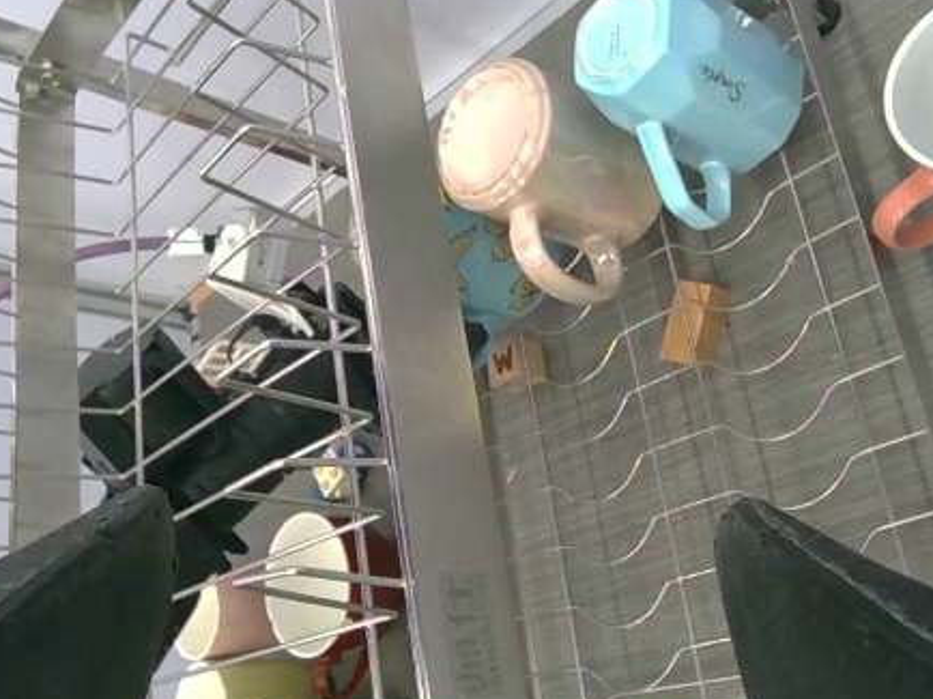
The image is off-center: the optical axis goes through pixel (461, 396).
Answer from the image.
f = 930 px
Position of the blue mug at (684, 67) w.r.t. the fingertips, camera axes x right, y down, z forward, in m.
0.110, -0.175, 0.295
